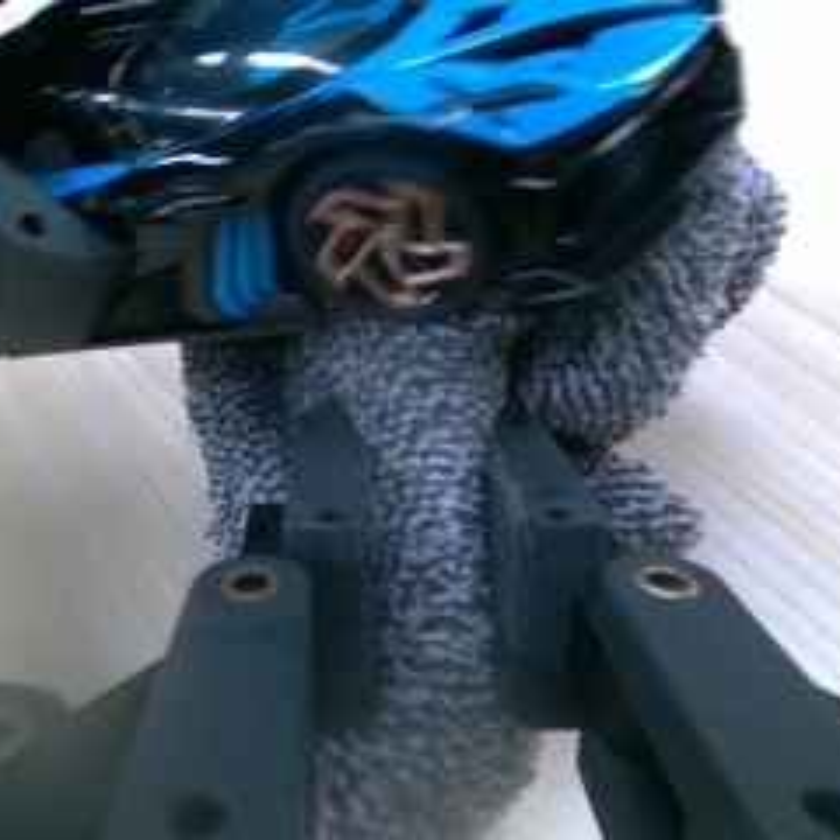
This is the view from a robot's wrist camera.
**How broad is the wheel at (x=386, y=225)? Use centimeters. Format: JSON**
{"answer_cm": 2.1}

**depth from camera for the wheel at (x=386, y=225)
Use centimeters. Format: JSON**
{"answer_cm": 7.5}

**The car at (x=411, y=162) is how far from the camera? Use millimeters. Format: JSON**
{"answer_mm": 69}

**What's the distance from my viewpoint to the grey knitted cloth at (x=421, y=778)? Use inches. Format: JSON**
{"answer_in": 3.1}

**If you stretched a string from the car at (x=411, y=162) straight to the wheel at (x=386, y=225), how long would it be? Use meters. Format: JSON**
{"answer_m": 0.008}

